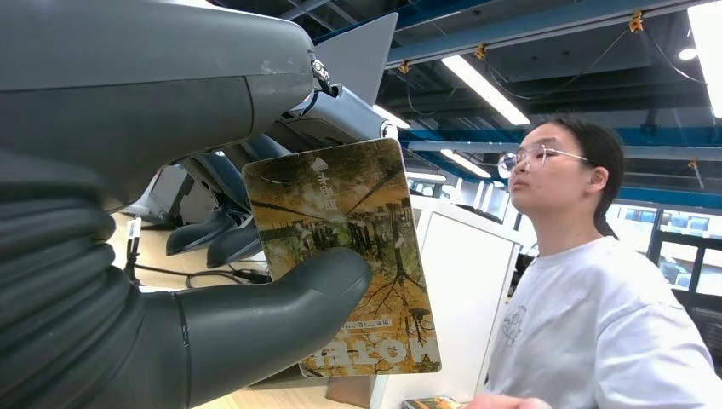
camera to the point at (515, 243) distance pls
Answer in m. ~0.496 m
